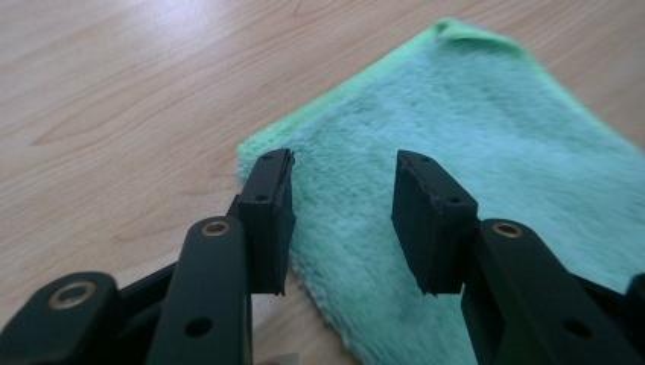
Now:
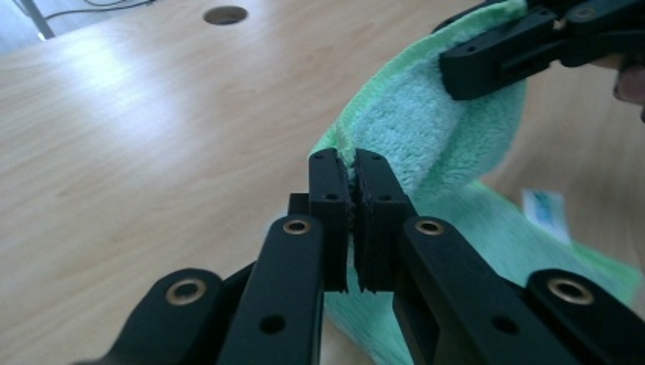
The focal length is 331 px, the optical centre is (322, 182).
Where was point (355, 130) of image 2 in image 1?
moved
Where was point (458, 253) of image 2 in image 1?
on the gripper
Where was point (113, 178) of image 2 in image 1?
[118, 123]
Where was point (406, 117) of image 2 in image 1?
moved
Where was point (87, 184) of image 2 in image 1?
[78, 129]
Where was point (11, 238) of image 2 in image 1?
out of view
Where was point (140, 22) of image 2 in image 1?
out of view
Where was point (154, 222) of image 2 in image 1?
[181, 216]
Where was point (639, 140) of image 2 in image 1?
out of view
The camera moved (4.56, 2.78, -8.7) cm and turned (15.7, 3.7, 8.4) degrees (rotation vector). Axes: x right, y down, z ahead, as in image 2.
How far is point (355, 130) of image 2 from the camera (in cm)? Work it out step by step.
Same point in image 1: it moved, so can't triangulate
Depth by eye ≈ 12.3 cm
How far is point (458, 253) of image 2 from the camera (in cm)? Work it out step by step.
Same point in image 1: it moves with the camera, so can't triangulate
Depth by eye ≈ 6.6 cm
